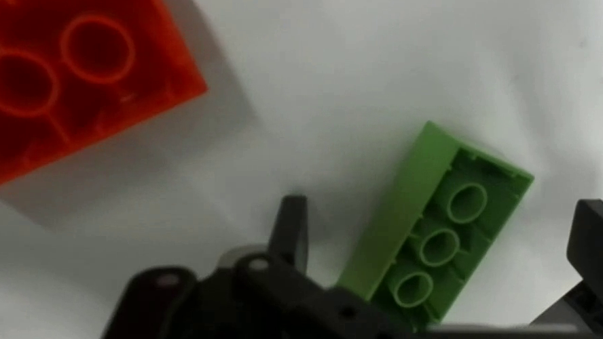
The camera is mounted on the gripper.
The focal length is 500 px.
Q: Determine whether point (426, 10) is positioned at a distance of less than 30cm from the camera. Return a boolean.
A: true
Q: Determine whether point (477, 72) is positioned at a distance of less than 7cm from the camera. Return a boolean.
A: false
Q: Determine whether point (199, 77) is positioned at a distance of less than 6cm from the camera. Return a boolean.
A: false
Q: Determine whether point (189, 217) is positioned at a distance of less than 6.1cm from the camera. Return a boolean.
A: false
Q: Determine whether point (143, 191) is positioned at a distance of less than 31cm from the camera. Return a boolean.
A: true
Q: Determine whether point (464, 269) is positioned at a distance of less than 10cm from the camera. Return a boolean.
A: false
